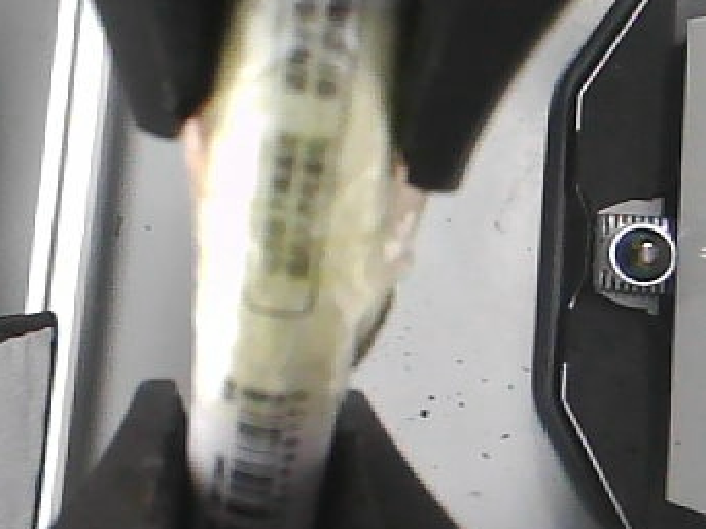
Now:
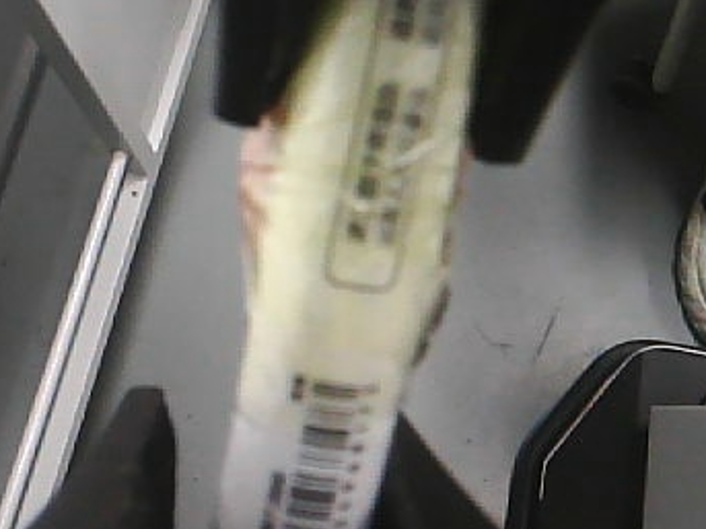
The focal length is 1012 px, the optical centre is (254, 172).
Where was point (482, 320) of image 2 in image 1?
out of view
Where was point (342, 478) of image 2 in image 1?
moved
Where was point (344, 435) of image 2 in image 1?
moved
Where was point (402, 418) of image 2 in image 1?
on the gripper
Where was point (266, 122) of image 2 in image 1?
moved
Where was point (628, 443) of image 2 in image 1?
[666, 62]
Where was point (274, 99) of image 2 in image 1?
moved
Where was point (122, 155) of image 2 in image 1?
out of view
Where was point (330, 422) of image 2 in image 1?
moved
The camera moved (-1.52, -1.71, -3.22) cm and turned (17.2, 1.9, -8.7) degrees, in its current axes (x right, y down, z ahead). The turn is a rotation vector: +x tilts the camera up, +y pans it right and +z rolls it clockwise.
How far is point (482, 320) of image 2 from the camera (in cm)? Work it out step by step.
Match in image 1: out of view, so can't triangulate
Estimated depth ≈ 103.4 cm
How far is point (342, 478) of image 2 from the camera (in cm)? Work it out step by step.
Match in image 1: it moved, so can't triangulate
Estimated depth ≈ 8.6 cm
